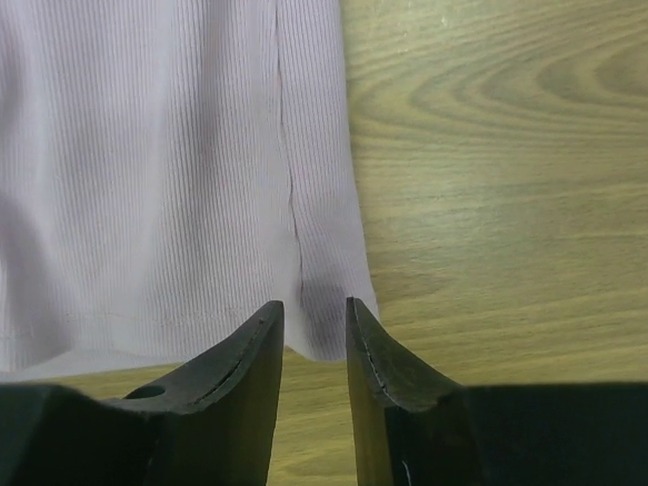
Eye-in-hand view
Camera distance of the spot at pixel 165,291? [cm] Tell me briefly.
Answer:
The camera is separated from the spot at pixel 165,291 by 18.7cm.
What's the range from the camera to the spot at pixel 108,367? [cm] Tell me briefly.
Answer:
From the viewpoint of this photo, the spot at pixel 108,367 is 19.9cm away.
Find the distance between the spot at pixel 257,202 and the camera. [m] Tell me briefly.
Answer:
The estimated depth of the spot at pixel 257,202 from the camera is 0.175m.
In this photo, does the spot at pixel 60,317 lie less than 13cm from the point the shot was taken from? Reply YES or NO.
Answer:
NO
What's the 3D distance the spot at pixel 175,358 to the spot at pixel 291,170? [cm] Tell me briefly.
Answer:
The estimated distance from the spot at pixel 291,170 to the spot at pixel 175,358 is 10.1cm.
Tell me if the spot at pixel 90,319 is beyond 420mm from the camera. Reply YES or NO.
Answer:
NO
